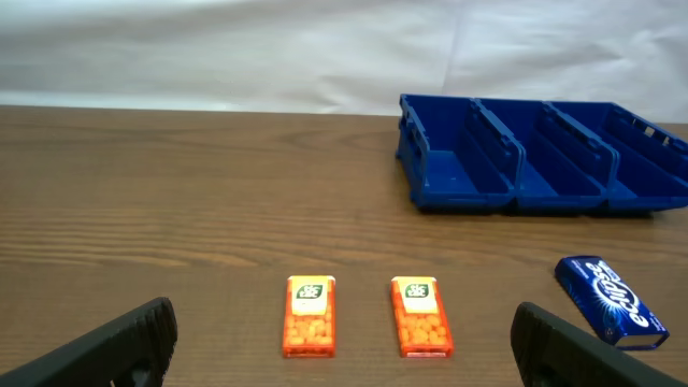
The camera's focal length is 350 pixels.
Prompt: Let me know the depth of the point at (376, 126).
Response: 0.563 metres

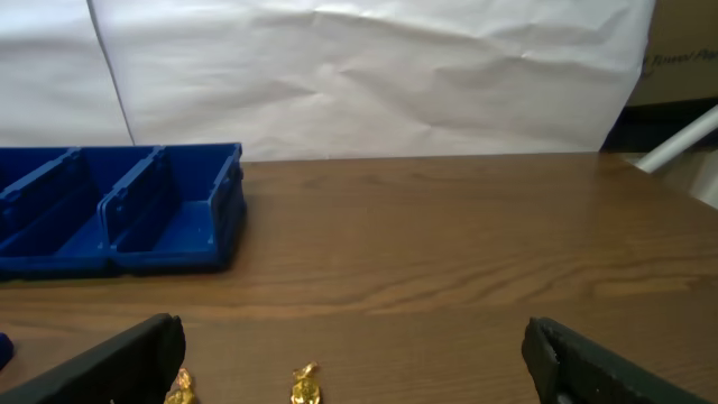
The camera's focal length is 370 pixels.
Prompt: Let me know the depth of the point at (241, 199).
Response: 0.439 metres

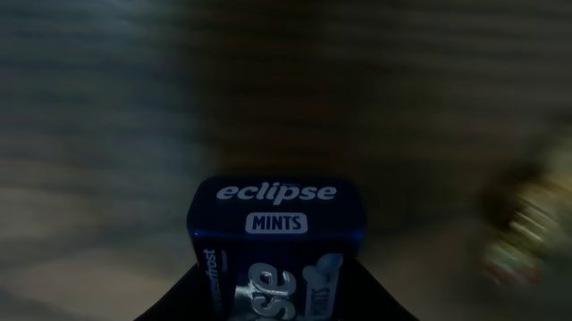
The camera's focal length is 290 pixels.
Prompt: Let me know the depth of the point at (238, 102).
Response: 0.077 metres

